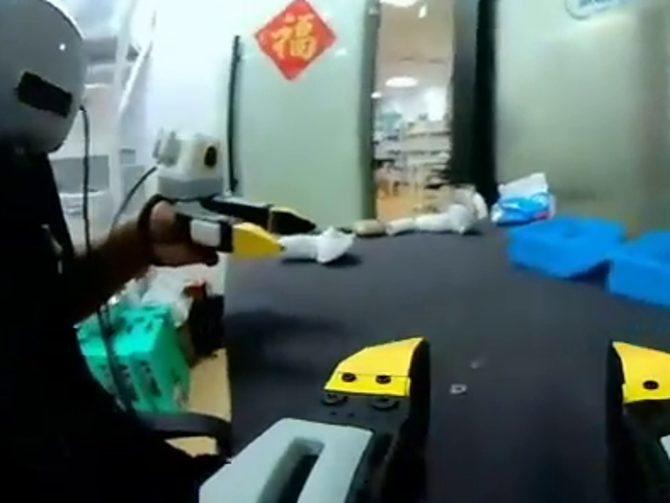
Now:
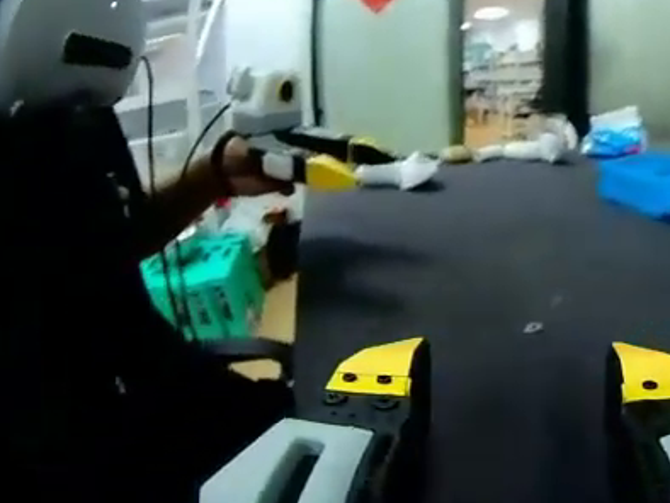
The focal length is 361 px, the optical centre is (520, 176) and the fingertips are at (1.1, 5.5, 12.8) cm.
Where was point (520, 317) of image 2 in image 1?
[443, 381]
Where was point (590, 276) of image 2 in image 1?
[506, 338]
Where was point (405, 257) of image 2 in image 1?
[323, 328]
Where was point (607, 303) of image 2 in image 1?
[525, 362]
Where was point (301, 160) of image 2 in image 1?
[228, 226]
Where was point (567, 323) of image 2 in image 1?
[489, 384]
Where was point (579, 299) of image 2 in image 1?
[497, 361]
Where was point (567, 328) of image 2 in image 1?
[489, 389]
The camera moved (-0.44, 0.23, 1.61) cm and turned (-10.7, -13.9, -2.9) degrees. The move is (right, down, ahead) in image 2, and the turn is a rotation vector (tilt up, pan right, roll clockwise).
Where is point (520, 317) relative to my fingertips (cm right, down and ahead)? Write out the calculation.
Match in image 1: (443, 381)
Lens distortion: too large to triangulate
Depth by eye: about 25.4 cm
Right of the camera: about 0.0 cm
Down from the camera: about 10.5 cm
Offset = (right, down, depth) - fingertips = (0.0, 10.5, 25.4) - (1.1, 5.5, 12.8) = (-1.1, 5.0, 12.6) cm
Between the fingers? no
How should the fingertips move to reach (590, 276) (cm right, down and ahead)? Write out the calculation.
Match in image 1: (506, 338)
Lens distortion: too large to triangulate
Depth by eye: about 31.3 cm
Right of the camera: about 6.4 cm
Down from the camera: about 9.0 cm
Offset = (right, down, depth) - fingertips = (6.4, 9.0, 31.3) - (1.1, 5.5, 12.8) = (5.3, 3.5, 18.5) cm
Between the fingers? no
